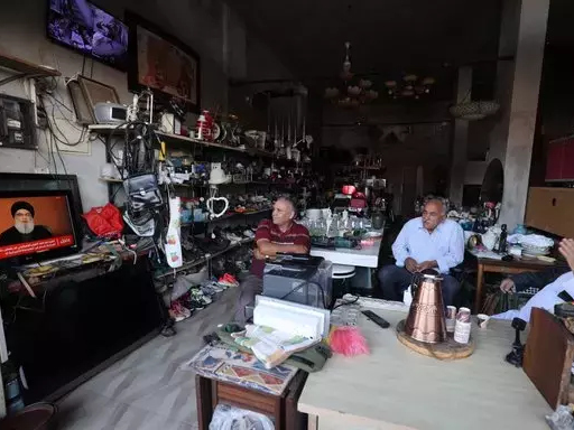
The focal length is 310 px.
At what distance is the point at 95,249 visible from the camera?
2440 millimetres

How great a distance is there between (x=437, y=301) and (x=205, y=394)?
92 cm

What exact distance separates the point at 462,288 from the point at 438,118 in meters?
8.71

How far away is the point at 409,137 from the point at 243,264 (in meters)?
8.18

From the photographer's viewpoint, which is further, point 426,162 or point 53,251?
point 426,162

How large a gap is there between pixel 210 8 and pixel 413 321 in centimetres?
482

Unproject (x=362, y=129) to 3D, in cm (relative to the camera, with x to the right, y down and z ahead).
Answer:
(265, -298, 1074)

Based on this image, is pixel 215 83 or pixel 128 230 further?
pixel 215 83

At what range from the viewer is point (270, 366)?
1033 mm

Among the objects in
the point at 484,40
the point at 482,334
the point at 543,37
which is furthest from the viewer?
the point at 484,40

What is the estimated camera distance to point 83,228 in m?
2.54

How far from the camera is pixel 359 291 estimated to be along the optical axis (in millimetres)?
3074

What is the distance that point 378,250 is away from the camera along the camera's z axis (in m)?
2.69

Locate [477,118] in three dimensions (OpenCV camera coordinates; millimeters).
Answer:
(2479, -1261, 3957)

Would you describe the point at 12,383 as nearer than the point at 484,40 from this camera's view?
Yes

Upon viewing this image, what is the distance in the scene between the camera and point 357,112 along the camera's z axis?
1049 cm

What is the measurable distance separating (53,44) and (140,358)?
2.42m

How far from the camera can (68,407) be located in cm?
192

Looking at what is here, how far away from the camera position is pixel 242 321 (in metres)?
1.72

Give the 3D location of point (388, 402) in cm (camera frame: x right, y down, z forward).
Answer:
(30, 56, 91)

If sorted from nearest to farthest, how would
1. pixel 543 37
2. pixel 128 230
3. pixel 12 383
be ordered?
1. pixel 12 383
2. pixel 128 230
3. pixel 543 37

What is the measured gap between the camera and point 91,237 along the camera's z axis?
255 centimetres

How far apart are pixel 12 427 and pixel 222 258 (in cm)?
283
